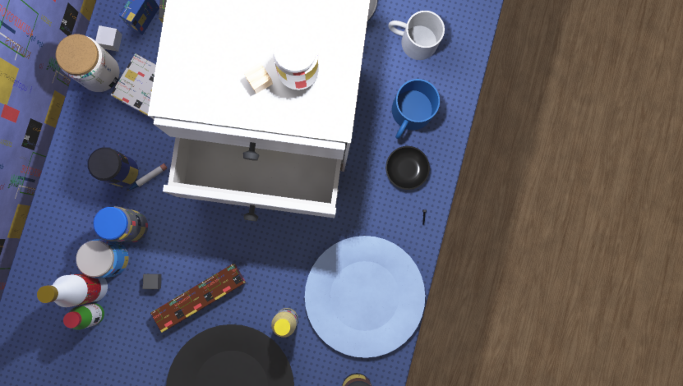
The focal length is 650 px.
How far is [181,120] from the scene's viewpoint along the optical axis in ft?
3.44

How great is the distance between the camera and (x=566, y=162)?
90.00 inches

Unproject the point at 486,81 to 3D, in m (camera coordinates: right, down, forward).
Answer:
(0.519, -0.397, 2.306)

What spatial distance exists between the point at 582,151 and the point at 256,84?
5.341 ft

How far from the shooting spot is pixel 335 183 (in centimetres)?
116.5

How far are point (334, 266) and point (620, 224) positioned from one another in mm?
1350

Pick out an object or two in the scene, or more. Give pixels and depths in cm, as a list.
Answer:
- box (139, 12): 133.3 cm
- bottle (73, 291): 119.1 cm
- bowl (408, 167): 138.7 cm
- mug (415, 105): 140.0 cm

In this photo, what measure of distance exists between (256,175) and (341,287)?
1.002 feet

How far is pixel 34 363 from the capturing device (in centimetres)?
133.4

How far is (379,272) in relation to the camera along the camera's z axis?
1.36 m

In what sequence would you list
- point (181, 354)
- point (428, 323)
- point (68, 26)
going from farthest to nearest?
point (428, 323), point (68, 26), point (181, 354)

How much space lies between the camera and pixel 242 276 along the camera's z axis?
135.3 centimetres

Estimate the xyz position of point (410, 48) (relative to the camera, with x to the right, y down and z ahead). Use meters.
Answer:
(0.146, -0.305, 1.367)

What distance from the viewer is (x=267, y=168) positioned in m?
1.25

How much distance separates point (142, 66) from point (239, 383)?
2.290 feet

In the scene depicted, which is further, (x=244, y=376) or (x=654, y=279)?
(x=654, y=279)

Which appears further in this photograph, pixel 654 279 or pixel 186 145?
pixel 654 279

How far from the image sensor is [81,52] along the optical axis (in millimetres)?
1259
